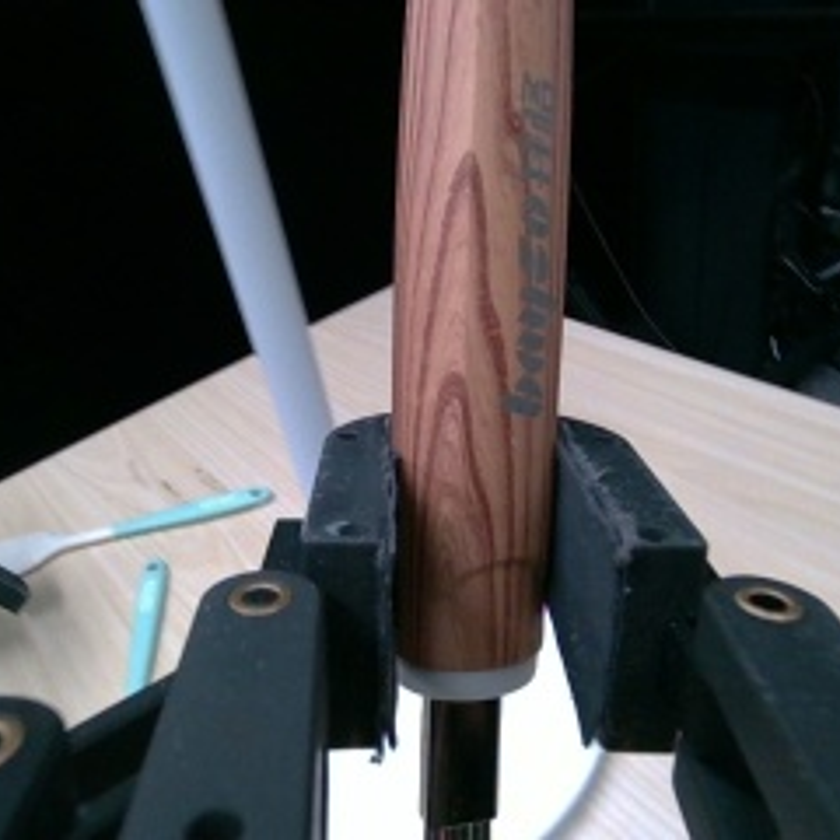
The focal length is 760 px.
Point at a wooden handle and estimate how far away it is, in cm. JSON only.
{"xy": [484, 85], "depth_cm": 8.5}
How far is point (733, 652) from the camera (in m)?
0.06
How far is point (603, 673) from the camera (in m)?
0.08
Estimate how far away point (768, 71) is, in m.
1.18
